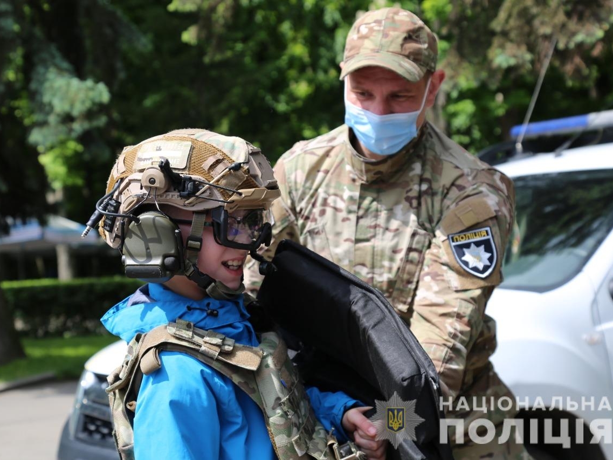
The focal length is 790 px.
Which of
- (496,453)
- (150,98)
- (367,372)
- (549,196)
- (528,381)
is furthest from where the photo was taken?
(150,98)

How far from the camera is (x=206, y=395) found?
5.83ft

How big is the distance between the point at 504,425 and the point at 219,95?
1102 centimetres

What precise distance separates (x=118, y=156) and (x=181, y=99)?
11395 mm

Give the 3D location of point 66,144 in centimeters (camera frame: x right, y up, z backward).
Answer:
(-493, 176, -1609)

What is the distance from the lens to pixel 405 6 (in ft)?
35.3

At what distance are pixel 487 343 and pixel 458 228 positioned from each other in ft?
1.50

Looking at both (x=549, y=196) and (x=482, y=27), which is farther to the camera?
(x=482, y=27)

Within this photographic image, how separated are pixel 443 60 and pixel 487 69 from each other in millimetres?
510

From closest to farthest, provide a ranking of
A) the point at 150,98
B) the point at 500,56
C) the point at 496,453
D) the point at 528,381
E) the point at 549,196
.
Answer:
the point at 496,453 → the point at 528,381 → the point at 549,196 → the point at 500,56 → the point at 150,98

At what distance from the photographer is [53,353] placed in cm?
1335

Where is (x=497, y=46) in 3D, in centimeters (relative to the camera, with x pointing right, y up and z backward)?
(204, 196, -839)

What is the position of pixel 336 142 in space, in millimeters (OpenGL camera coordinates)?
(113, 328, -2930)

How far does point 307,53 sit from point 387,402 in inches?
514

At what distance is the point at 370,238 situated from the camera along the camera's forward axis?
2.72 metres

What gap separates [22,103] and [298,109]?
4.65 m

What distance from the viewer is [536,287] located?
3.62 m

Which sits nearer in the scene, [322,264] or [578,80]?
[322,264]

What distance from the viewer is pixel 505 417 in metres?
2.74

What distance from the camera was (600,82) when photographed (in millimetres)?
13242

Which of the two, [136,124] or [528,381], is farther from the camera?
[136,124]

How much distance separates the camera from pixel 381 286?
2653mm

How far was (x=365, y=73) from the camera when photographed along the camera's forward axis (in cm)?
274
